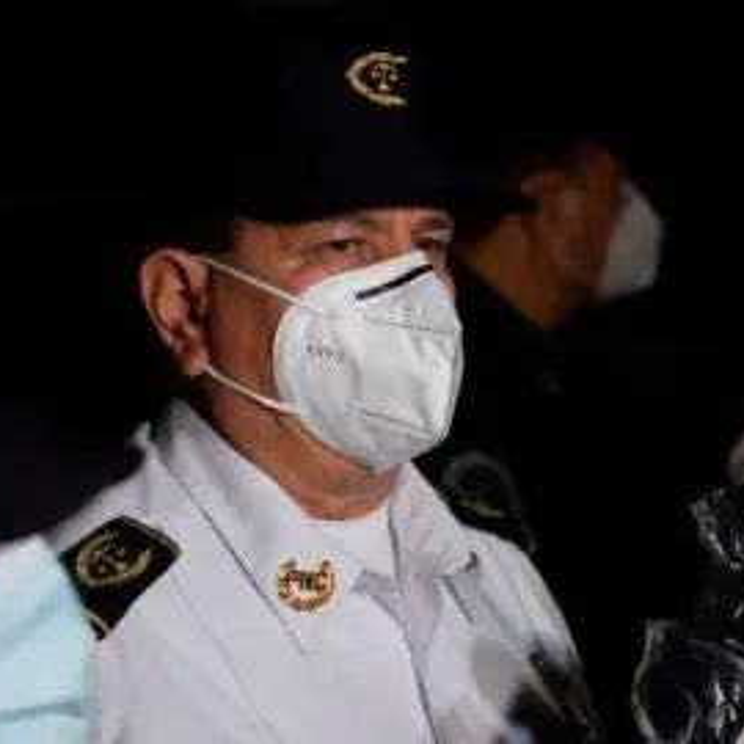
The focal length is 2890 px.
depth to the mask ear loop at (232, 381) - 1.4 metres.
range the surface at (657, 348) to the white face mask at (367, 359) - 0.5 metres.
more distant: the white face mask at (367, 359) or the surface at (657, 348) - The surface at (657, 348).
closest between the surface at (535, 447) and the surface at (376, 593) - The surface at (376, 593).
